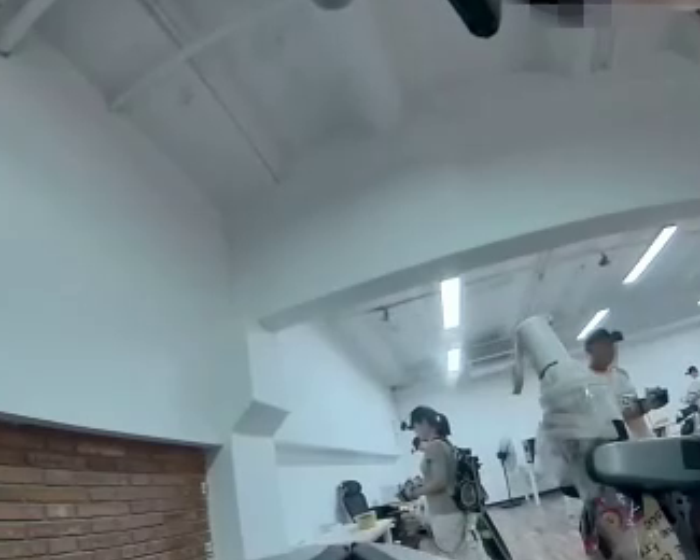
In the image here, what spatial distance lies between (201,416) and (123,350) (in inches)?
20.22

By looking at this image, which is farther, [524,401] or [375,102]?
[524,401]

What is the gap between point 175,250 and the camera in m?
1.76

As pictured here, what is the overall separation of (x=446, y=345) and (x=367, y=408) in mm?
1790

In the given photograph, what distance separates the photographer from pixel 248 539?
1.22 m

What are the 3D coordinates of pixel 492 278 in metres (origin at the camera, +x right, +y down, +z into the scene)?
(1.739, -0.071, 3.900)

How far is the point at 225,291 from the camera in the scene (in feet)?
6.86

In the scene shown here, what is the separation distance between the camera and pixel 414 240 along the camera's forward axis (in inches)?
73.03

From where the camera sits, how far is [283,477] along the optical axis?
2122 millimetres

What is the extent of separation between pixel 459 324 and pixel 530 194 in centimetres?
312.8

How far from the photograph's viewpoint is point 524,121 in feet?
6.71

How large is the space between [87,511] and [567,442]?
4.722ft

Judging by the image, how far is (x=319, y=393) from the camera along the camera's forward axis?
2.98 metres

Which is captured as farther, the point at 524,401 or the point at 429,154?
the point at 524,401

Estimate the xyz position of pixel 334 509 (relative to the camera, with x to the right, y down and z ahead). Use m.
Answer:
(-0.156, 2.207, 2.621)

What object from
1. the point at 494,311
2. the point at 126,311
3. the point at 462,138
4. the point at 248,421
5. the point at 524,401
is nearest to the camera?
the point at 126,311

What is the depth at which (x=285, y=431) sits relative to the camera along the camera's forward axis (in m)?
2.11

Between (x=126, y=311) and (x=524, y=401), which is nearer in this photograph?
(x=126, y=311)

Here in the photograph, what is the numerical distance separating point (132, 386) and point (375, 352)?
417.9cm

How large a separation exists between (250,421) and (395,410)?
15.486ft

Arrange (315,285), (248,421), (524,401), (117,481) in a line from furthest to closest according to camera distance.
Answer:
(524,401) → (315,285) → (248,421) → (117,481)

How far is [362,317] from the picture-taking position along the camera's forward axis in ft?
13.51

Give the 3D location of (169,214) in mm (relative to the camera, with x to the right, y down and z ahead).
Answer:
(-1041, -427, 1830)
